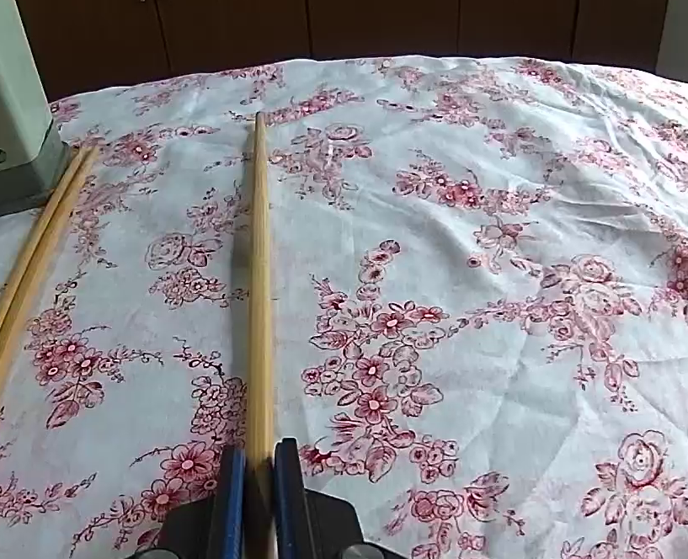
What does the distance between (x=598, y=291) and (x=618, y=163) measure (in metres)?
0.11

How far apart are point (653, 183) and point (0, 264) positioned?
318 millimetres

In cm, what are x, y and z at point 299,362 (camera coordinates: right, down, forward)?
(-1.3, 2.5, 15.3)

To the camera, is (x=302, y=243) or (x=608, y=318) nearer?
(x=608, y=318)

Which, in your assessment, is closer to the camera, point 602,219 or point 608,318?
point 608,318

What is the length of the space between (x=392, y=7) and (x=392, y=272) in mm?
1317

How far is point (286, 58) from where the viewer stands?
51.99 inches

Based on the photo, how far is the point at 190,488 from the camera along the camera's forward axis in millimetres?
122

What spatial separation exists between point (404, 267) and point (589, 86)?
0.819 feet

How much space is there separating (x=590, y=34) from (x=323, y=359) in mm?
1652

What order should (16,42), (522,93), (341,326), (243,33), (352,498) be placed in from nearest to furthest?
1. (352,498)
2. (341,326)
3. (16,42)
4. (522,93)
5. (243,33)

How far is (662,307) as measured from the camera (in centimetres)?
17.1

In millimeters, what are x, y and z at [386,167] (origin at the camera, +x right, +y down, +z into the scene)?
(20, -51, 233)

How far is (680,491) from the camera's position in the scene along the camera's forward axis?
11.8 cm

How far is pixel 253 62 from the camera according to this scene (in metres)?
1.31

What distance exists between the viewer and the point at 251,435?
0.13m

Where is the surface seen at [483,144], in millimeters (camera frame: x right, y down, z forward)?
(72, -69, 252)

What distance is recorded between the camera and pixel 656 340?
6.27 inches

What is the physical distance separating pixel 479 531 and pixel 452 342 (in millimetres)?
61

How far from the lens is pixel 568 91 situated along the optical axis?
1.032 feet

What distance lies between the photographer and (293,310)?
169 mm

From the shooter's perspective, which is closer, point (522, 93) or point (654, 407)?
point (654, 407)

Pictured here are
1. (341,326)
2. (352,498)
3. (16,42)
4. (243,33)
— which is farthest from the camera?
(243,33)
